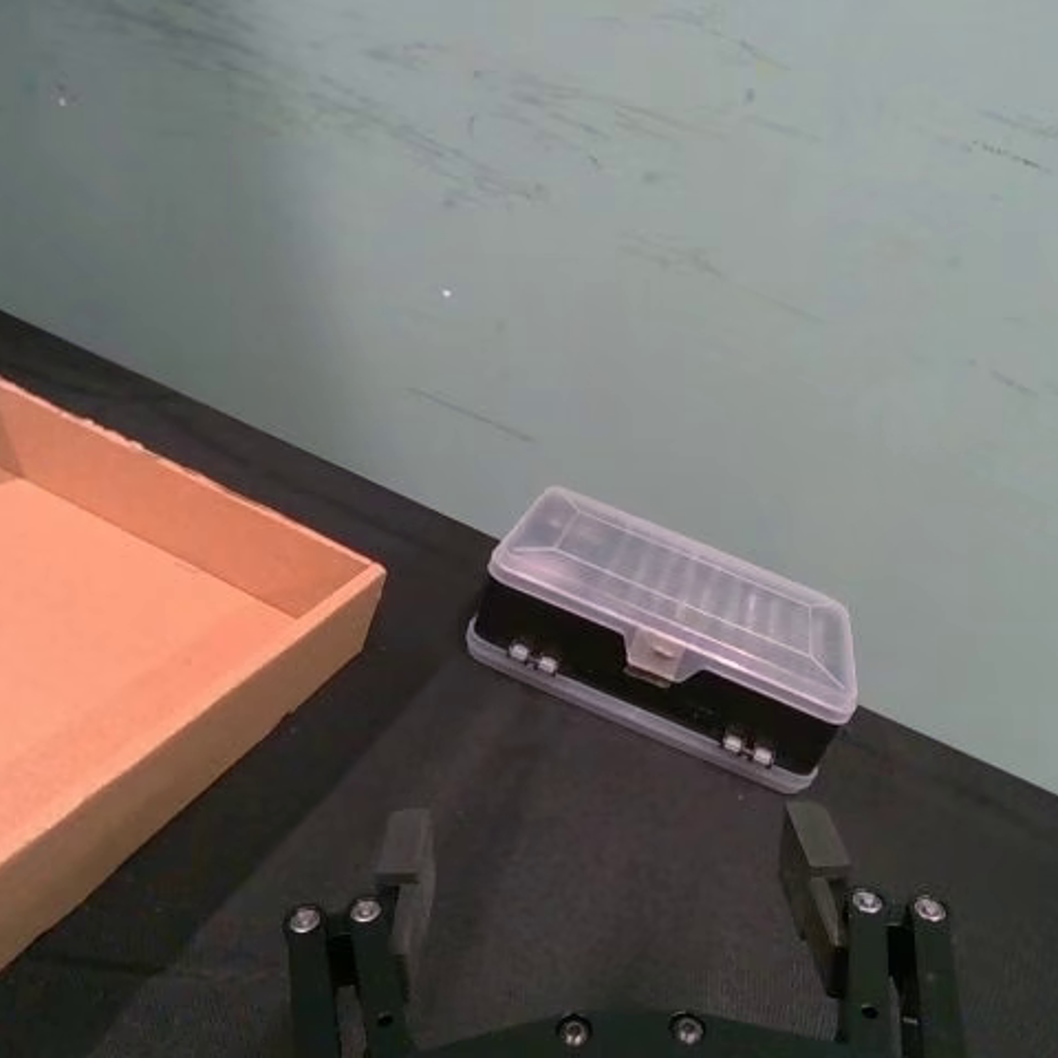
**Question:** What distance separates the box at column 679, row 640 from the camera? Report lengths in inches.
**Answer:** The box at column 679, row 640 sits about 13.5 inches away.

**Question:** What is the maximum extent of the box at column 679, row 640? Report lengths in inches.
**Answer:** close to 6.0 inches

